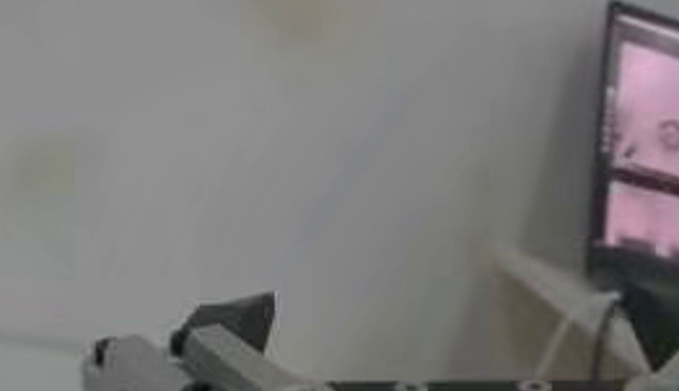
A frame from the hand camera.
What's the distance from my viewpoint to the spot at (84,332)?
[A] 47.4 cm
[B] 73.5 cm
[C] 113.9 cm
[B]
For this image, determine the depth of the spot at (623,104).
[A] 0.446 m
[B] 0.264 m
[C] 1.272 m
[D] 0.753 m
[D]
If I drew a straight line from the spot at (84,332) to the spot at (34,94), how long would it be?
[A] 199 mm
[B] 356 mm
[A]
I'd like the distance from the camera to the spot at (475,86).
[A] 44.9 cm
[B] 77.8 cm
[B]
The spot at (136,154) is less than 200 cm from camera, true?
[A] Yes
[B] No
[A]
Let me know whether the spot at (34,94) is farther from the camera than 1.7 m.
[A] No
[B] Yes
[A]
